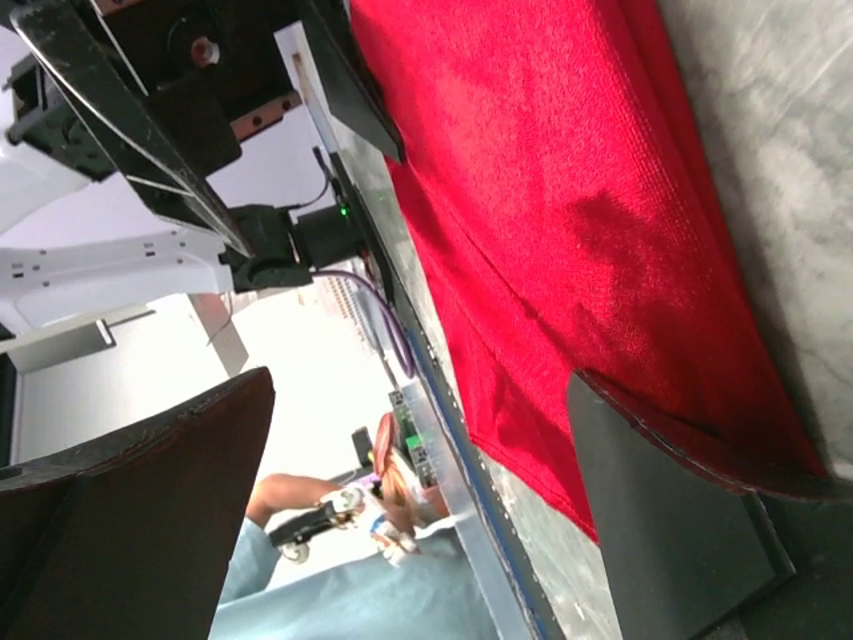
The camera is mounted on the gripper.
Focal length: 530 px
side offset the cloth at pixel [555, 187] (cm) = 3 right
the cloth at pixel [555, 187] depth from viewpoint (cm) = 12
